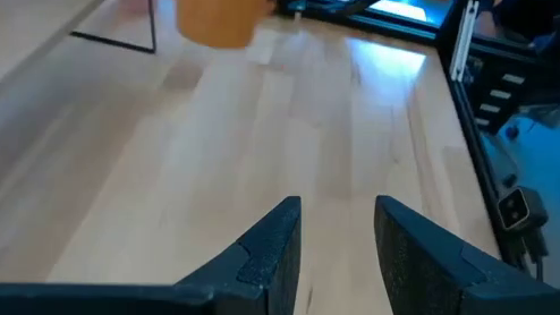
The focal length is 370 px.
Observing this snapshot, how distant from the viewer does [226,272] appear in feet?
0.208

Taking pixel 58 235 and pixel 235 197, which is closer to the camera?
pixel 58 235

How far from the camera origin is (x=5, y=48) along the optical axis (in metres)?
0.314

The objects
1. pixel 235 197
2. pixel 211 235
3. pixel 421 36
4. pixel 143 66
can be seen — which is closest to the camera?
pixel 211 235

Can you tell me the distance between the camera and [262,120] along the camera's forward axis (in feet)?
1.721

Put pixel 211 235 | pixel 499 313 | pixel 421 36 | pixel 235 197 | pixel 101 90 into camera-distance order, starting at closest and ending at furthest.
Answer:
pixel 499 313
pixel 211 235
pixel 235 197
pixel 101 90
pixel 421 36

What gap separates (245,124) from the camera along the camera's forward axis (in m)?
0.515

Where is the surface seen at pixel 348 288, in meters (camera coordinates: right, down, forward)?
(0.072, 0.136, 0.382)

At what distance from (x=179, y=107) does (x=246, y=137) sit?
105mm

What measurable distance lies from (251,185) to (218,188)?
0.129 ft

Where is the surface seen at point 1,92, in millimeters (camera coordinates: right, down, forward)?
(-214, -50, 292)

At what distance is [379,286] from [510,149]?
6.763 ft

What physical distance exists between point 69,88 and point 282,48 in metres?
0.344

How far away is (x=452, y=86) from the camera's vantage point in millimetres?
679

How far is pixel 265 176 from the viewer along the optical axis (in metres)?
0.460

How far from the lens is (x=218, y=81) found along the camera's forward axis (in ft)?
1.862

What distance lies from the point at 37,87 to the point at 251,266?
543 millimetres

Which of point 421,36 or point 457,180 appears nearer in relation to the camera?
point 457,180

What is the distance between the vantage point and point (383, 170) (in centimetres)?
50.2

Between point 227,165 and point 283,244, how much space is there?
392mm

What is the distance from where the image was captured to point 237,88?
56.3 centimetres

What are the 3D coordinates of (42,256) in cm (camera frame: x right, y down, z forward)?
(-22.0, 9.2, 35.5)

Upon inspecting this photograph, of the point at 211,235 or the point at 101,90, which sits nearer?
the point at 211,235
